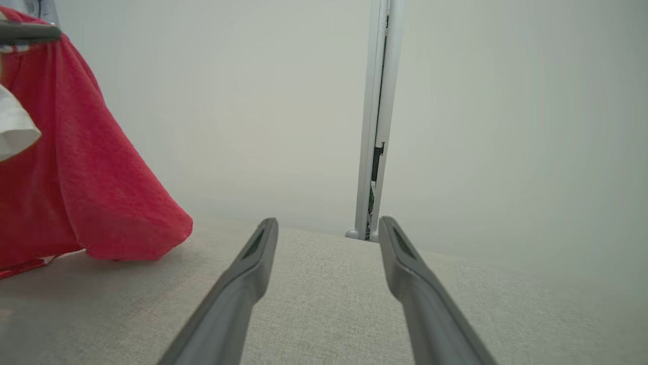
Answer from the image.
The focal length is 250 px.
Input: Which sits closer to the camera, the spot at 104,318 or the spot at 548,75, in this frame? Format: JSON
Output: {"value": "spot at 104,318"}
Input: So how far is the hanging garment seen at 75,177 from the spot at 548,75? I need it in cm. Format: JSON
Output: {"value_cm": 80.3}
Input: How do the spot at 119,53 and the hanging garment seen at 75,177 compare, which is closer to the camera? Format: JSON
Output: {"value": "hanging garment seen at 75,177"}
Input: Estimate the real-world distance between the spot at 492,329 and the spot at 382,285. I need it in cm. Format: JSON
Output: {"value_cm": 12.5}
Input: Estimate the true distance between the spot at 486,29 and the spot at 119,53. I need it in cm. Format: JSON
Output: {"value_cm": 98.5}
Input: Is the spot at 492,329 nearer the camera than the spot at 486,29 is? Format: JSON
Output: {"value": true}
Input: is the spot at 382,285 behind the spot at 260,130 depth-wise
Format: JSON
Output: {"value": false}
